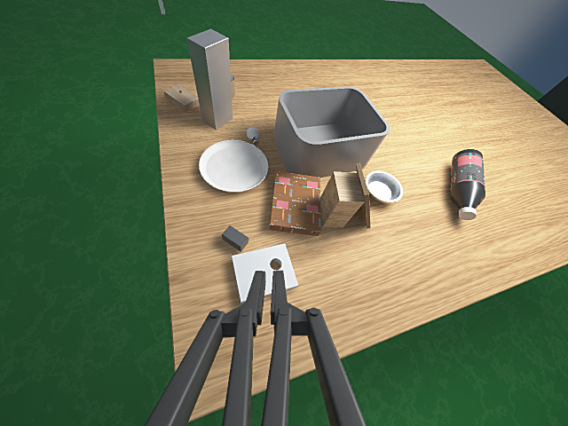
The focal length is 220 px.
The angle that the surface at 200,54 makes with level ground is 90 deg.
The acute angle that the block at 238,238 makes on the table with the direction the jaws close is 33 deg.
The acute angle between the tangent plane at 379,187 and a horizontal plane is 0 deg.
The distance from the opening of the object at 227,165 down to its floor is 1.1 cm.
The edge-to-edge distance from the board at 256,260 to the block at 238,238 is 0.8 cm.
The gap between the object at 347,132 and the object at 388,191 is 3.0 cm.
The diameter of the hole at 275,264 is 2.1 cm.
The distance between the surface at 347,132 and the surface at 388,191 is 20.3 cm.
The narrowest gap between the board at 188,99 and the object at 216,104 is 5.2 cm.
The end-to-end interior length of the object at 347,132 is 20.3 cm.
